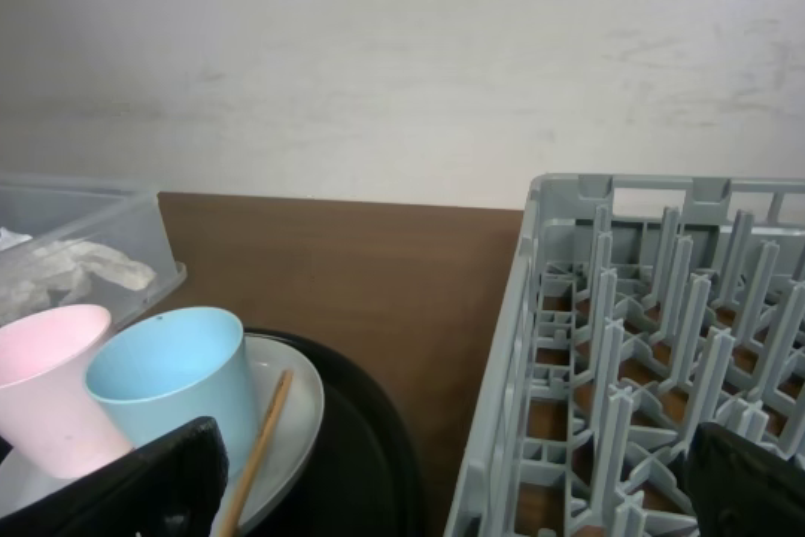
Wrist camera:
Operator: Which way should the wrist shift in the image, left or right, to go from hovering above the light-blue cup located at (167,372) to hovering above the small pink cup located at (42,412)?
Robot: left
Operator: Could the gripper sweep through the whole right half of the photo and hit the small pink cup located at (42,412)?
Robot: no
Operator: Trimming one side off the image so that the plate located at (18,485) stays in, which side goes, the left or right?
Robot: right
